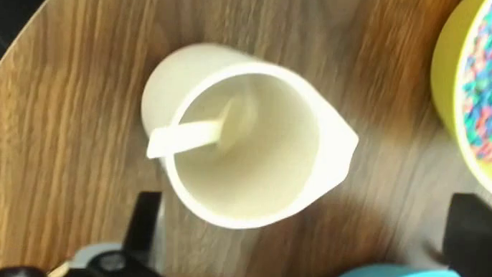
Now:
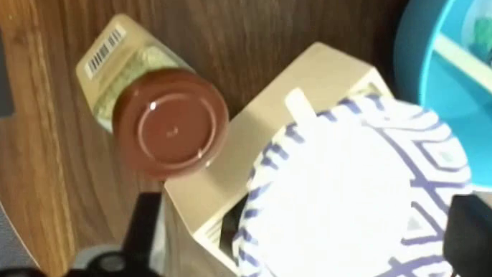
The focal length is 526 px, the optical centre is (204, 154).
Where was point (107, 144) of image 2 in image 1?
out of view
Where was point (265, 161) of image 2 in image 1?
out of view
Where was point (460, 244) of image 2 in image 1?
on the gripper
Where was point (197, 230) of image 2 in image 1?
out of view
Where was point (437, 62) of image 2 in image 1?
out of view
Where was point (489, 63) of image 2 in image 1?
out of view
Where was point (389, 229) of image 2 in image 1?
out of view
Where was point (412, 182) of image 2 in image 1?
out of view
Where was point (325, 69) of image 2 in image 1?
out of view
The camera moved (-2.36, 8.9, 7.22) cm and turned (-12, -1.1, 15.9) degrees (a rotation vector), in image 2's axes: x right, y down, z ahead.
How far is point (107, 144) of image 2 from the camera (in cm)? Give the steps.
In image 1: out of view, so can't triangulate
Depth ≈ 30.7 cm
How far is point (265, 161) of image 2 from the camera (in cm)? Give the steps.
In image 1: out of view, so can't triangulate
Depth ≈ 25.9 cm
